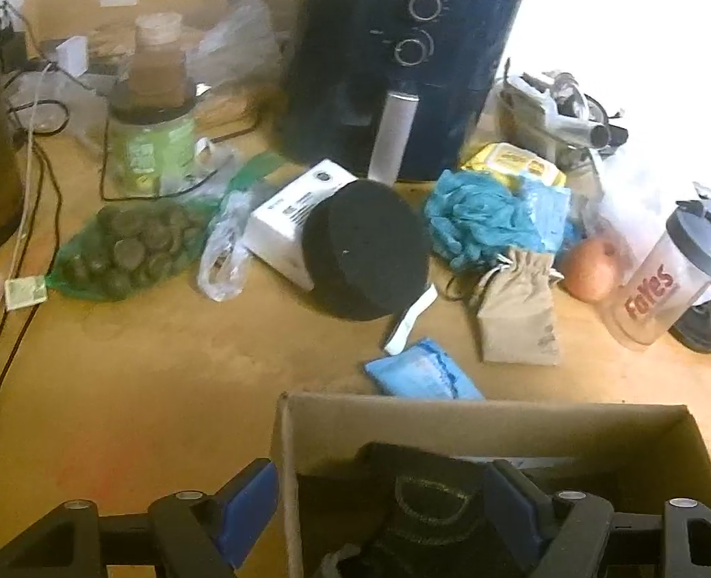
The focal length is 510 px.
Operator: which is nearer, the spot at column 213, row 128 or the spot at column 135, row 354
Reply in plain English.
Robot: The spot at column 135, row 354 is nearer the lens.
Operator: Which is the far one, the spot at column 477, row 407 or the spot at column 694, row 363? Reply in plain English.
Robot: The spot at column 694, row 363 is the farther one.
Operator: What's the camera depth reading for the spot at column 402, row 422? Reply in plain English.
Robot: Maybe 25.5 centimetres.
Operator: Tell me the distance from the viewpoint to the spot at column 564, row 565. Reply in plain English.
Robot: 6.5 centimetres or so.
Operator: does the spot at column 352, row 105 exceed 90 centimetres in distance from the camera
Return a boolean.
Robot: false
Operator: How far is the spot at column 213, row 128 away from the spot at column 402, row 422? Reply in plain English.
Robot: About 53.4 centimetres apart.
